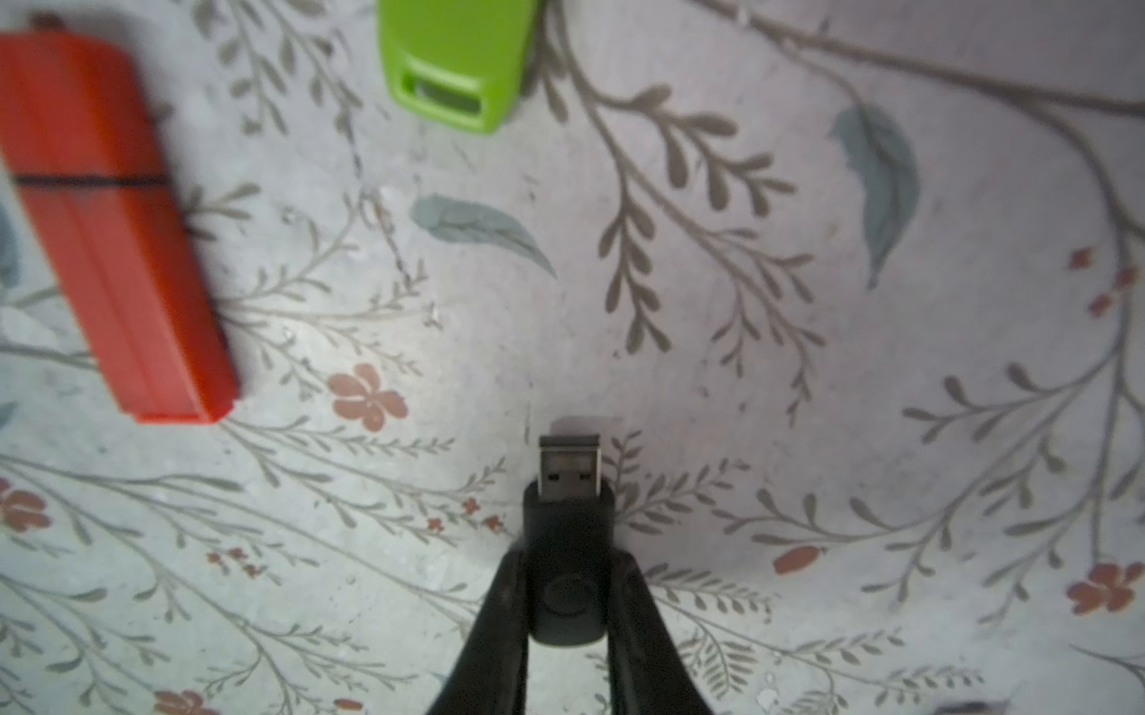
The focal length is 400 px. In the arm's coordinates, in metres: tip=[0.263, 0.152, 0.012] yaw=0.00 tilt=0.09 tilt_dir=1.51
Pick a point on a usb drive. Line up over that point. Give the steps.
Usb drive: at (568, 525)
Spot straight below the gripper: (570, 578)
Error right in the image ≈ 0.000 m
Error up in the image ≈ 0.019 m
Image right, in the arm's axes = (cos(yaw), sin(yaw)) = (cos(0.00), sin(0.00)) = (1.000, 0.000)
Image up, in the arm's axes = (-sin(yaw), cos(yaw)) = (0.000, 1.000)
Move = error right * image right + error up * image up = 0.000 * (1.000, 0.000) + 0.019 * (0.000, 1.000) = (0.000, 0.019) m
Target = tip + move = (0.263, 0.152) + (0.000, 0.019) = (0.263, 0.171) m
Length of the move = sqrt(0.000^2 + 0.019^2) = 0.019 m
Lined up to begin with (within 0.02 m)? 0.019 < 0.02, so yes
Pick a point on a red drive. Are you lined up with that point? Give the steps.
Red drive: at (111, 227)
Spot straight below the gripper: (570, 578)
Error right in the image ≈ -0.067 m
Error up in the image ≈ 0.076 m
Image right, in the arm's axes = (cos(yaw), sin(yaw)) = (cos(0.00), sin(0.00)) = (1.000, 0.000)
Image up, in the arm's axes = (-sin(yaw), cos(yaw)) = (0.000, 1.000)
Move = error right * image right + error up * image up = -0.067 * (1.000, 0.000) + 0.076 * (0.000, 1.000) = (-0.067, 0.076) m
Target = tip + move = (0.263, 0.152) + (-0.067, 0.076) = (0.196, 0.228) m
Length of the move = sqrt((-0.067)^2 + 0.076^2) = 0.101 m
Lined up (within 0.02 m)? 0.101 >= 0.02, so no
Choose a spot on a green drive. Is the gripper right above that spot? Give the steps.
Green drive: at (457, 61)
Spot straight below the gripper: (570, 578)
Error right in the image ≈ -0.015 m
Error up in the image ≈ 0.095 m
Image right, in the arm's axes = (cos(yaw), sin(yaw)) = (cos(0.00), sin(0.00)) = (1.000, 0.000)
Image up, in the arm's axes = (-sin(yaw), cos(yaw)) = (0.000, 1.000)
Move = error right * image right + error up * image up = -0.015 * (1.000, 0.000) + 0.095 * (0.000, 1.000) = (-0.015, 0.095) m
Target = tip + move = (0.263, 0.152) + (-0.015, 0.095) = (0.248, 0.247) m
Length of the move = sqrt((-0.015)^2 + 0.095^2) = 0.096 m
Lined up (within 0.02 m)? 0.096 >= 0.02, so no
